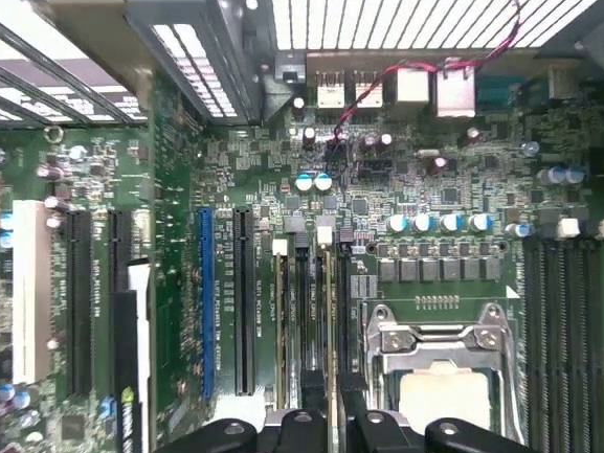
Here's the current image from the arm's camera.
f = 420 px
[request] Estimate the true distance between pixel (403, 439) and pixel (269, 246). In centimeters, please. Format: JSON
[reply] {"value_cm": 12.5}
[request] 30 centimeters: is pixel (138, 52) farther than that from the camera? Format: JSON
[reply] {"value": false}
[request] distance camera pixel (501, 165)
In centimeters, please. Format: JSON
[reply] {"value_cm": 21.0}
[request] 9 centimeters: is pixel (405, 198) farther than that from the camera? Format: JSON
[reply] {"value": true}
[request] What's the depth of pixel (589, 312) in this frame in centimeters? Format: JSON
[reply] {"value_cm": 20.4}
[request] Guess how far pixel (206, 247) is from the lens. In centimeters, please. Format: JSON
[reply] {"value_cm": 20.0}
